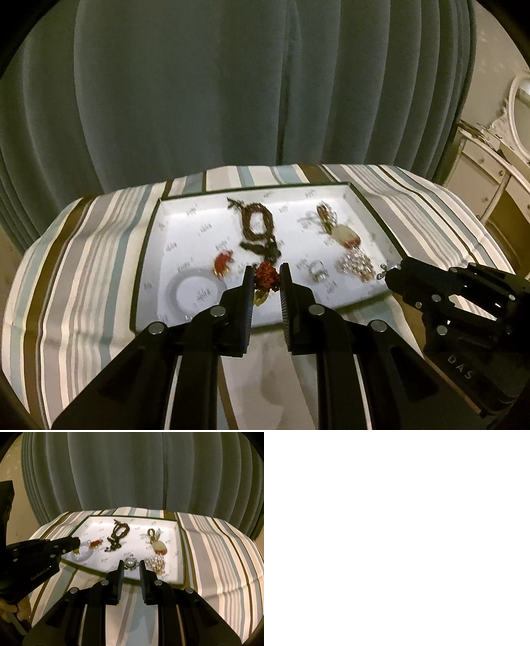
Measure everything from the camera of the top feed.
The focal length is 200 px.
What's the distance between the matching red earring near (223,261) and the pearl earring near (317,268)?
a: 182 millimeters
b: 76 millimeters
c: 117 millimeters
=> c
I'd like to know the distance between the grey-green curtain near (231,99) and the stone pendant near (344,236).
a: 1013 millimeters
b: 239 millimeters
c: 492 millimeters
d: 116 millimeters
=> c
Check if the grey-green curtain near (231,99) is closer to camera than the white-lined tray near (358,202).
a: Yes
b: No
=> b
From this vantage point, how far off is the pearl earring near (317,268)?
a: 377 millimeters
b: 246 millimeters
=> b
